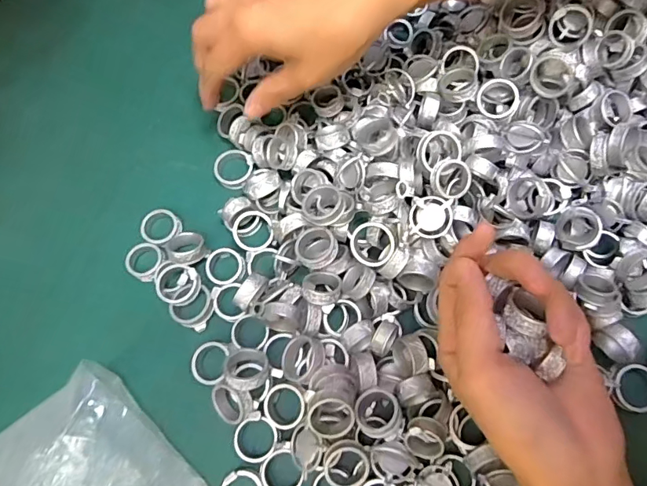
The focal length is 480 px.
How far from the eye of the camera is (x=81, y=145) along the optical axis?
381 mm

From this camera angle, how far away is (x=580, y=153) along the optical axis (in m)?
0.28

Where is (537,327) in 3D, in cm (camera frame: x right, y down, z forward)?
(9.6, 3.8, 20.4)

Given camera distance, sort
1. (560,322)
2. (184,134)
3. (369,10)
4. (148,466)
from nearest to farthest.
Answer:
(560,322)
(369,10)
(148,466)
(184,134)

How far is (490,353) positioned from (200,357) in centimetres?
18.8

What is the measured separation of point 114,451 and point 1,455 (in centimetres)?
5.5

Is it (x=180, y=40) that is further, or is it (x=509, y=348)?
(x=180, y=40)

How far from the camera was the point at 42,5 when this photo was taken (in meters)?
0.43

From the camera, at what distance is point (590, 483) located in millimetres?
191

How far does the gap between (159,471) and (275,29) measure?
0.830ft

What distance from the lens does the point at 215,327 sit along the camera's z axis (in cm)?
32.6

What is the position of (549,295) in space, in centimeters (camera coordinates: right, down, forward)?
(9.9, 2.3, 20.0)

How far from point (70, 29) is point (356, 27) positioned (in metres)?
0.28

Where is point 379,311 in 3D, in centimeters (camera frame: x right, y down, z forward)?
(3.7, 4.3, 30.0)

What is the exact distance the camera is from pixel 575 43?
306 mm

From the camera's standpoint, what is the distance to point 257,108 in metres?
0.31

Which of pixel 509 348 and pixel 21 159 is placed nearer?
pixel 509 348

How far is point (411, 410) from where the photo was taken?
282 millimetres

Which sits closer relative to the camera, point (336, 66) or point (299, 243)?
point (336, 66)

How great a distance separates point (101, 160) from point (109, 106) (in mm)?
47

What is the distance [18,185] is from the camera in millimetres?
372

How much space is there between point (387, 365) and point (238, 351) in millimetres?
93

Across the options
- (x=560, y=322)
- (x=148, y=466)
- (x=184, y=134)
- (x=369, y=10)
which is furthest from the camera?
(x=184, y=134)
